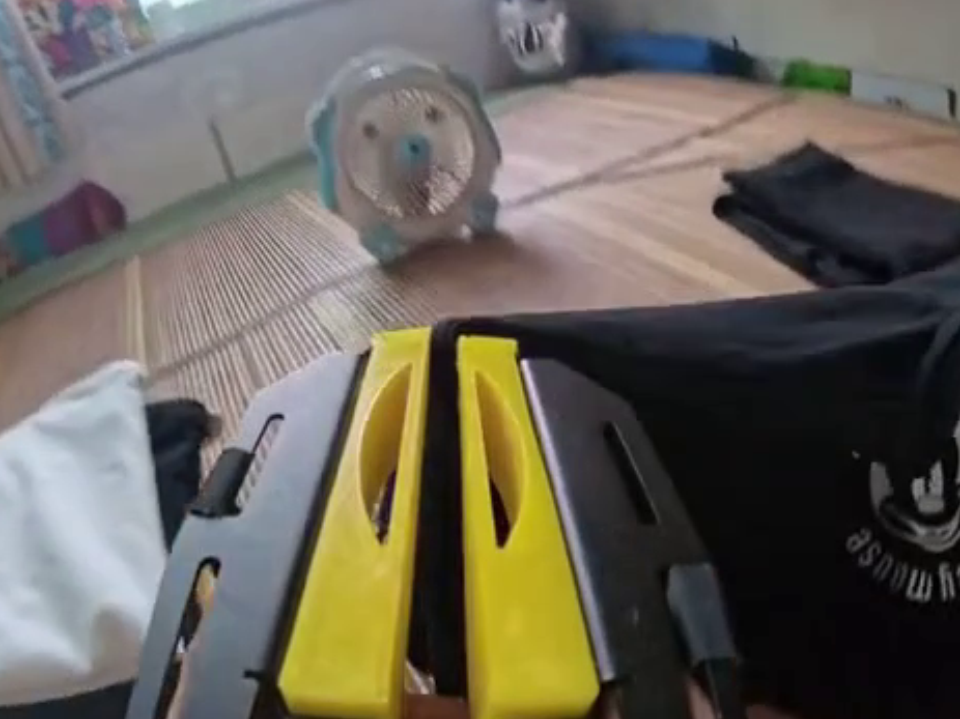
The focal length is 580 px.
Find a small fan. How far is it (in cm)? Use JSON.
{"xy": [407, 150], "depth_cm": 99.6}
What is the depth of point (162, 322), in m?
1.138
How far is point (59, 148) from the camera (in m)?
1.586
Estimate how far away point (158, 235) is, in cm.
164.5
